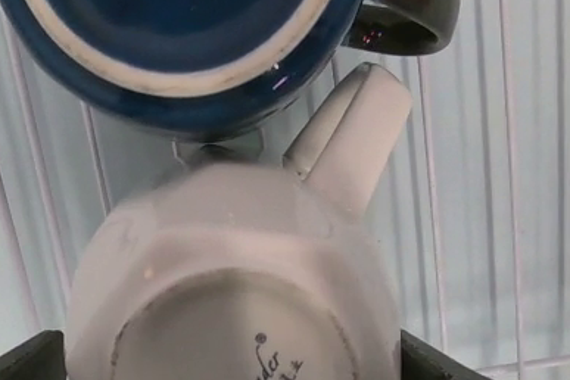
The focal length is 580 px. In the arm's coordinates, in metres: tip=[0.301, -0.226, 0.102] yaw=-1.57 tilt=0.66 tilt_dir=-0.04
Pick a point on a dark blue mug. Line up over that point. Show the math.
Dark blue mug: pixel (187, 25)
Going straight down, the gripper lands at: (220, 342)
Error right in the image ≈ -0.006 m
Error up in the image ≈ 0.074 m
Image right, in the arm's axes = (cos(yaw), sin(yaw)) = (cos(-1.57), sin(-1.57)) = (0.001, -1.000)
Image up, in the arm's axes = (-sin(yaw), cos(yaw)) = (1.000, 0.001)
Move = error right × image right + error up × image up = -0.006 × (0.001, -1.000) + 0.074 × (1.000, 0.001) = (0.074, 0.006) m
Target = tip + move = (0.301, -0.226) + (0.074, 0.006) = (0.375, -0.220) m
Distance to move = √(0.074² + 0.006²) = 0.074 m
Lined up before the move (within 0.02 m)? 0.074 ≥ 0.02, so no
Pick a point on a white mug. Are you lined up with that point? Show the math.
White mug: pixel (233, 327)
Going straight down, the gripper lands at: (220, 342)
Error right in the image ≈ 0.002 m
Error up in the image ≈ 0.017 m
Image right, in the arm's axes = (cos(yaw), sin(yaw)) = (cos(-1.57), sin(-1.57)) = (0.001, -1.000)
Image up, in the arm's axes = (-sin(yaw), cos(yaw)) = (1.000, 0.001)
Move = error right × image right + error up × image up = 0.002 × (0.001, -1.000) + 0.017 × (1.000, 0.001) = (0.017, -0.002) m
Target = tip + move = (0.301, -0.226) + (0.017, -0.002) = (0.318, -0.228) m
Distance to move = √(0.017² + (-0.002)²) = 0.017 m
Lined up (within 0.02 m)? 0.017 < 0.02, so yes
